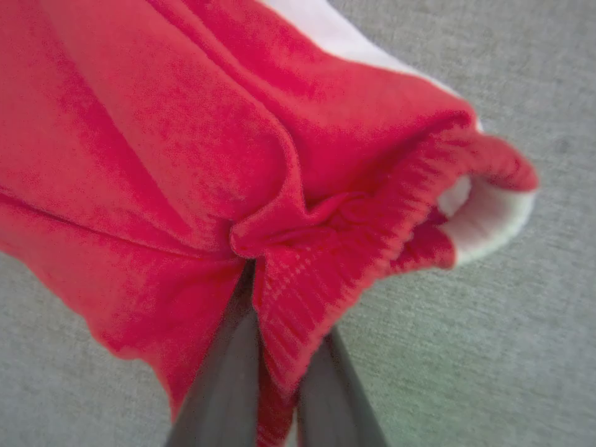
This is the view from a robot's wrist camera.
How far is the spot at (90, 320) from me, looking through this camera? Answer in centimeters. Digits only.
10
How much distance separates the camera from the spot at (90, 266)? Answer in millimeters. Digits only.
95
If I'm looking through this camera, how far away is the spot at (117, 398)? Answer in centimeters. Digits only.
10
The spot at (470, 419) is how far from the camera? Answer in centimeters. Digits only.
10
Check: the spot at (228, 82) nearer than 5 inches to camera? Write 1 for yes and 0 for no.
1
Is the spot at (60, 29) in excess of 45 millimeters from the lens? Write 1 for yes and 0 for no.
1
